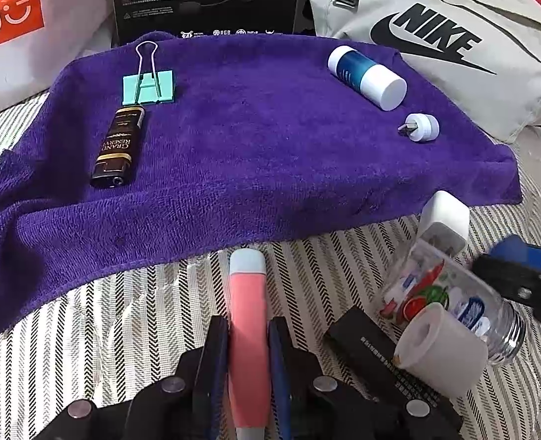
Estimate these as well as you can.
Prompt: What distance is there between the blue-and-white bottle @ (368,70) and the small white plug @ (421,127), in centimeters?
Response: 7.1 centimeters

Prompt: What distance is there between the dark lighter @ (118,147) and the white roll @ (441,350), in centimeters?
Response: 19.6 centimeters

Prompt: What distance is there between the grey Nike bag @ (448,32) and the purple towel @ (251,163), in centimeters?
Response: 27.5 centimeters

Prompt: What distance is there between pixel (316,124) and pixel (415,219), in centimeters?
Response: 9.8 centimeters

